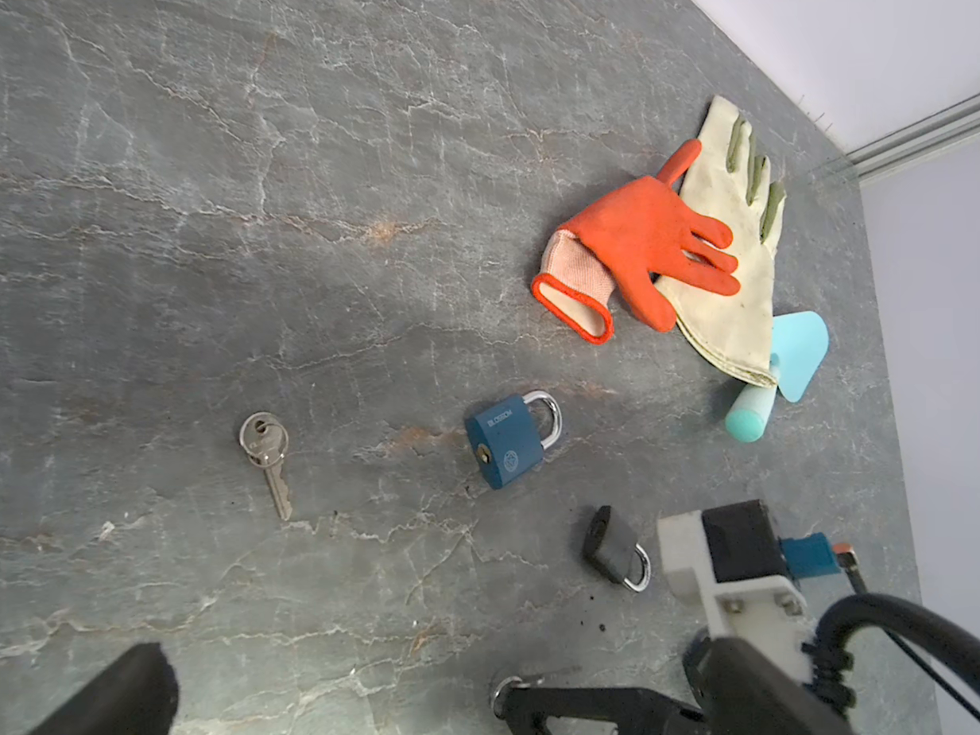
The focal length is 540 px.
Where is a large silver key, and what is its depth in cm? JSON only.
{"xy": [266, 439], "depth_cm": 22.5}
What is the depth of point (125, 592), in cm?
18.9
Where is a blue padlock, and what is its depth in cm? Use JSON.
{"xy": [505, 439], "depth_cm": 27.7}
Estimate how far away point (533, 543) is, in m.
0.294
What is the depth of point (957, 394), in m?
0.608
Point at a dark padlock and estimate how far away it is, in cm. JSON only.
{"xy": [610, 548], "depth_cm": 30.9}
